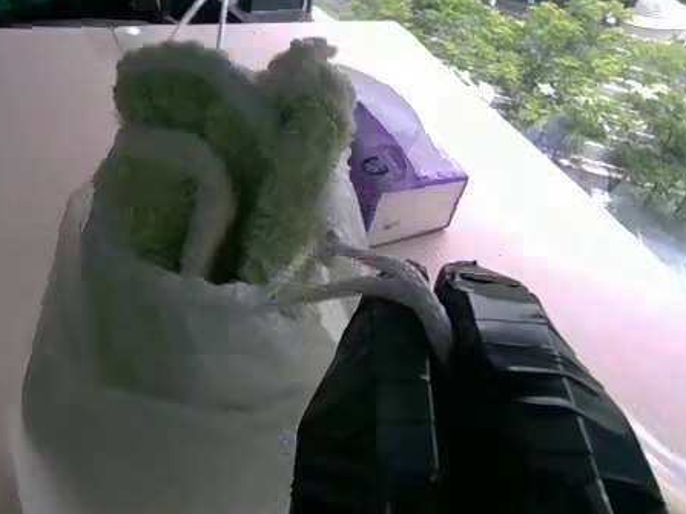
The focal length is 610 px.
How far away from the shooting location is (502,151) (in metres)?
0.66

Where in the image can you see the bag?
[163, 387]

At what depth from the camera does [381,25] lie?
2.782 ft

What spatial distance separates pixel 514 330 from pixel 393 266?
1.8 centimetres

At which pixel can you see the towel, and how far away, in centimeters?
(240,125), 10.2 centimeters

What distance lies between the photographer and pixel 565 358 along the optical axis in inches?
2.68

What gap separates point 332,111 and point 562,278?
17.97 inches

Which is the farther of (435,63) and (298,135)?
(435,63)

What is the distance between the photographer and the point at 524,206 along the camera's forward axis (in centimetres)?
58.2

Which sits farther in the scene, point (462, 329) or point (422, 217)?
point (422, 217)

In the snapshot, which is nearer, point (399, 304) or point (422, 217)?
point (399, 304)

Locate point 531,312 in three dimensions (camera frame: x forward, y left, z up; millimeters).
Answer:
(77, -24, -7)

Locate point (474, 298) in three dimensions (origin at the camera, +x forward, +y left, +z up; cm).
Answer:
(7.6, -1.7, -0.5)

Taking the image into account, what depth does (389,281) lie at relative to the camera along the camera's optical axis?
76 mm

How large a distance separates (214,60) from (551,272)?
45.8cm

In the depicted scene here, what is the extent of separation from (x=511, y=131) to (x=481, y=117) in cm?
4.1

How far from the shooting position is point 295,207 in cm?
10.4

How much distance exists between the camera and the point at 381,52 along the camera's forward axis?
79.1 cm

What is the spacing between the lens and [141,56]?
0.396 feet
